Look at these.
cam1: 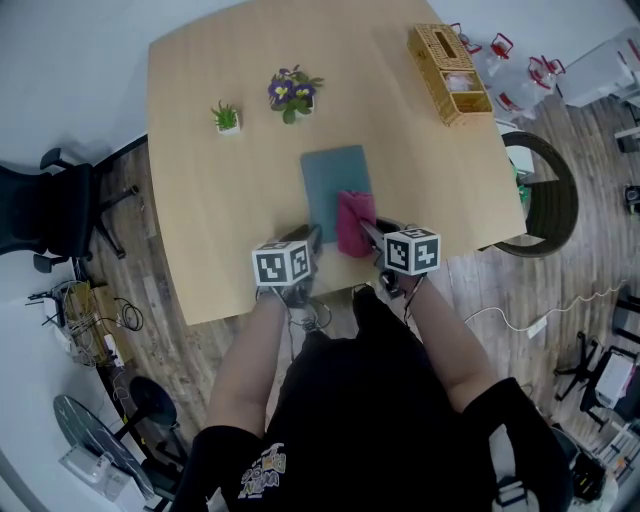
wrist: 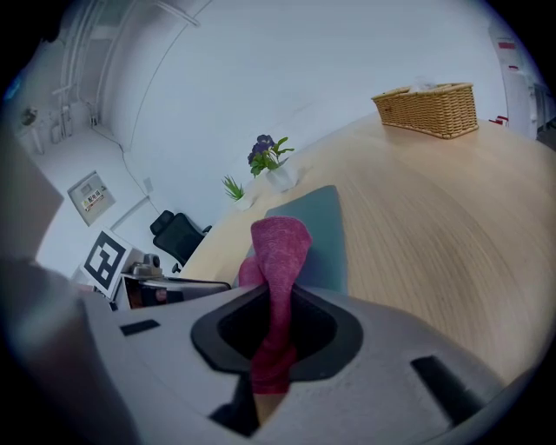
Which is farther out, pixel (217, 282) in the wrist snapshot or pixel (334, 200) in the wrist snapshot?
Pixel (334, 200) in the wrist snapshot

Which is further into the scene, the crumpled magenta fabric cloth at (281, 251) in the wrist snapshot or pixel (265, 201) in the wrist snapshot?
Pixel (265, 201) in the wrist snapshot

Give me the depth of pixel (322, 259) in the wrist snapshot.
Roughly 0.13 m

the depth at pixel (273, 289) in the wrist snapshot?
Roughly 0.09 m

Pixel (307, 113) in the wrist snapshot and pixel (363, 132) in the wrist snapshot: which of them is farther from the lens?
Pixel (307, 113) in the wrist snapshot

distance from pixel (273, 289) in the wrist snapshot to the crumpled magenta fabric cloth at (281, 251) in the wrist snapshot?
Roughly 0.03 m

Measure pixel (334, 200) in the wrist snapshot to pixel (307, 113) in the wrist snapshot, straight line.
Roughly 0.81 m

